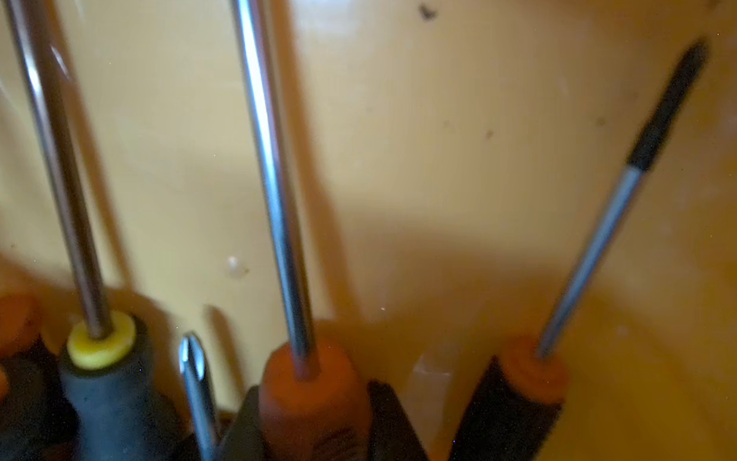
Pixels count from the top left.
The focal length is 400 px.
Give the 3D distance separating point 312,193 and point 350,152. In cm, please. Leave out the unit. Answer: 1.0
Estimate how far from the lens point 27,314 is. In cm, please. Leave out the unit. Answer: 9.1
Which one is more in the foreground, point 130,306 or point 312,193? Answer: point 312,193
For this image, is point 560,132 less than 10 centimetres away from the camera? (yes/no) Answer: Yes.
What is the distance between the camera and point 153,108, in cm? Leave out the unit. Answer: 6.6
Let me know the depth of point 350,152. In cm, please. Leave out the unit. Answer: 6.7
